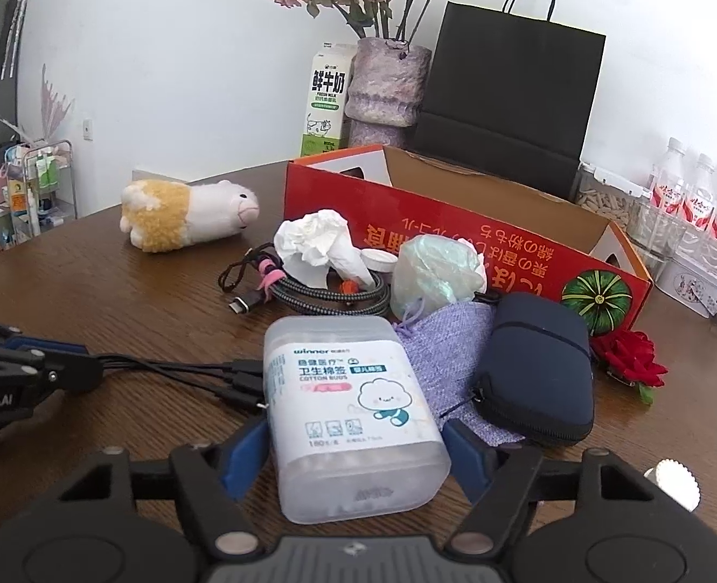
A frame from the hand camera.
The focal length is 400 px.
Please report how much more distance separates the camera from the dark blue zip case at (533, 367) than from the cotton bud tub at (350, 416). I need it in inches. 2.6
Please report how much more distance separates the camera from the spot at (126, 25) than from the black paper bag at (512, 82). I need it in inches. 17.9
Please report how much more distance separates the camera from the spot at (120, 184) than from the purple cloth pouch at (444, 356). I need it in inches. 40.3
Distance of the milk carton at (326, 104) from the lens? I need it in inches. 26.4
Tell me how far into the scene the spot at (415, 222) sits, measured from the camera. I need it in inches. 12.6
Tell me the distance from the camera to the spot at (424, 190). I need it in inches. 21.1
